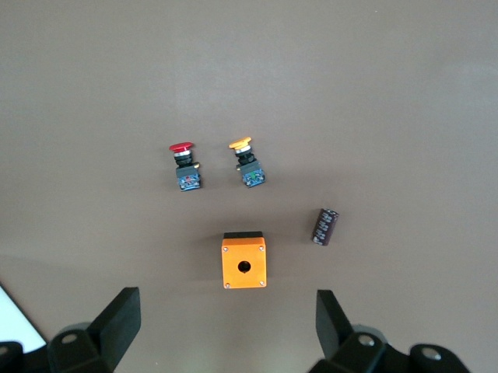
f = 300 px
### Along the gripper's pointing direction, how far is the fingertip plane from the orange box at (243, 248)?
12.8 in

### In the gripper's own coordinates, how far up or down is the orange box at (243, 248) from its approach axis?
down: 3.1 in

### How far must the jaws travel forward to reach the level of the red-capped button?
13.3 in

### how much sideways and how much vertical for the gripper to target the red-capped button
left: 3.8 in, up: 3.4 in

